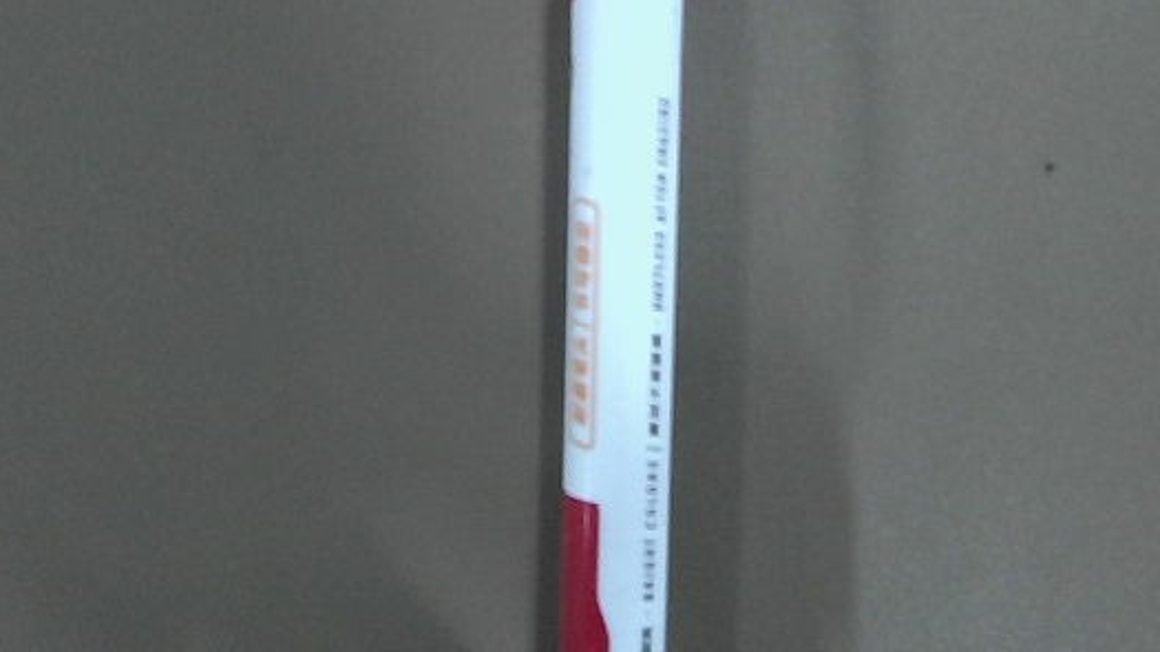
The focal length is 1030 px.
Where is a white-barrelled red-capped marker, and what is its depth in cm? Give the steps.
Pixel: (626, 7)
Edge pixels: (565, 334), (671, 336)
Size in the image = sqrt((671 - 565)^2 + (336 - 334)^2) = 106 px
Actual size ≈ 1.4 cm
Depth = focal length * actual size / size in the image = 1030 * 1.4 / 106 = 13.6 cm
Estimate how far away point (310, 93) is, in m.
0.15
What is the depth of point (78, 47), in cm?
14.9
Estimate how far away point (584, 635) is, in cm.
14.0
